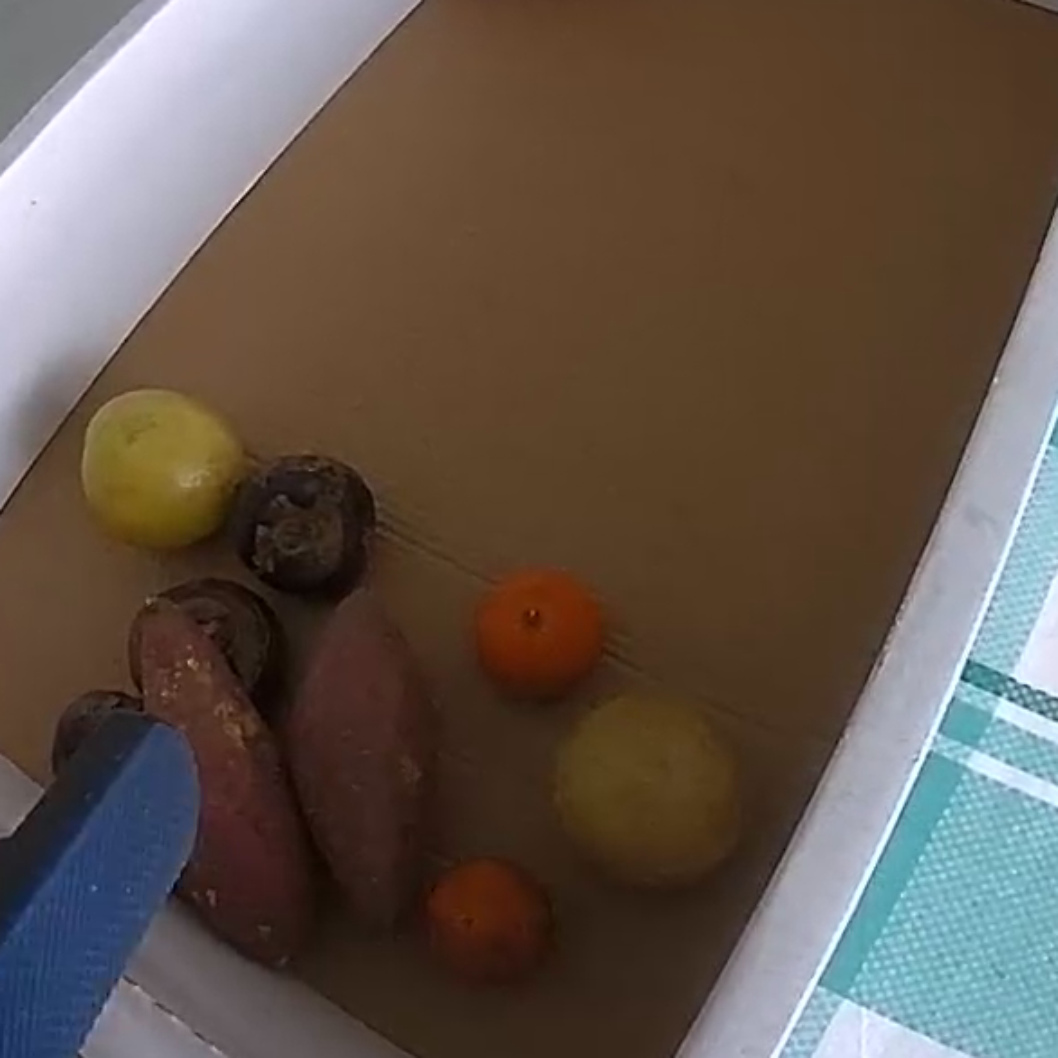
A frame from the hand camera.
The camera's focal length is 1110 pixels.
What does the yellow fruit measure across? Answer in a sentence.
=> That'd be about 47 mm.
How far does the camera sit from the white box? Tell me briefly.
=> 385 mm or so.
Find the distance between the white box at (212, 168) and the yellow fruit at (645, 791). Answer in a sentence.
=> I get 276 mm.
